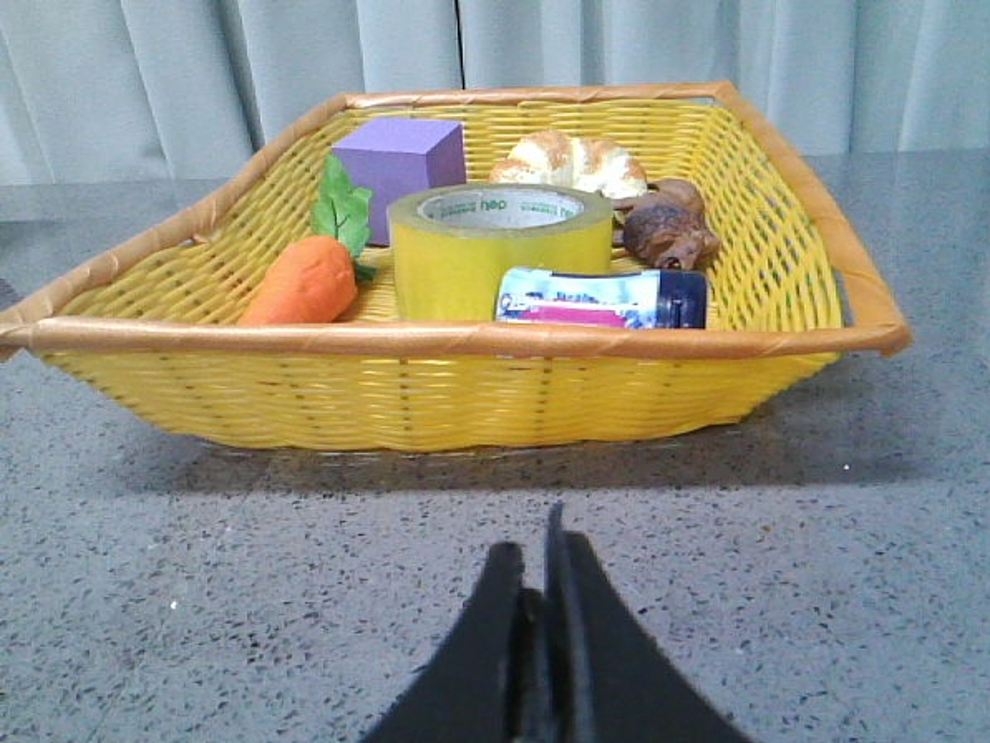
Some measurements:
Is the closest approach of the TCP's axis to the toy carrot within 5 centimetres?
no

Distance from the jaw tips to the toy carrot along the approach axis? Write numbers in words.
twenty-seven centimetres

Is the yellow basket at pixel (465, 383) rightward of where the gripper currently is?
no

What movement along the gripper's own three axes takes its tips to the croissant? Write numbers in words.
two centimetres to the right, then two centimetres up, then forty centimetres forward

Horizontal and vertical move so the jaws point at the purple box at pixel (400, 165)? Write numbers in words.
eight centimetres to the left, then two centimetres up

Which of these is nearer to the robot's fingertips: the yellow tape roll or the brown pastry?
the yellow tape roll

